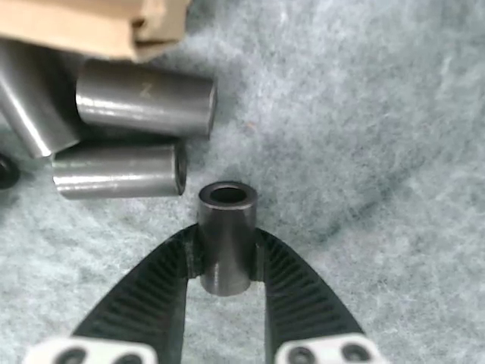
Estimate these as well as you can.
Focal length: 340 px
<question>Not the length, the width: how wide is the dark metal sleeve? Answer in a sentence.</question>
<answer>That'd be about 1.8 cm.</answer>
<question>Determine the length of the dark metal sleeve. Answer in a sentence.</question>
<answer>It's about 3.8 cm long.</answer>
<question>The dark metal sleeve vs the box, which is nearer the lens? Answer in a sentence.</question>
<answer>I'd say the box.</answer>
<question>What's the distance between the dark metal sleeve seen at (227, 227) and the box seen at (91, 31)? Answer in a sentence.</question>
<answer>It comes to 6.2 cm.</answer>
